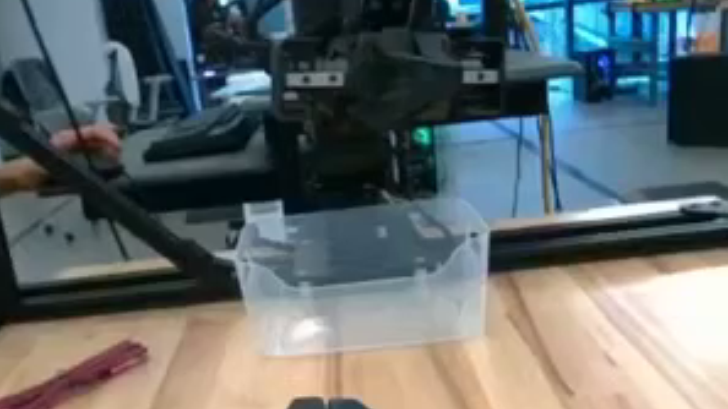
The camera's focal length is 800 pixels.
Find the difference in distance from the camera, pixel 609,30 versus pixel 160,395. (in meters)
About 4.857 metres.
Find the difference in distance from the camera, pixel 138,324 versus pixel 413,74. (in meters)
About 0.156 metres.
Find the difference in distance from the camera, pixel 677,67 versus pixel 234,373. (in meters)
About 4.234 metres.
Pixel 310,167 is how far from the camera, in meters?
About 0.738 metres.
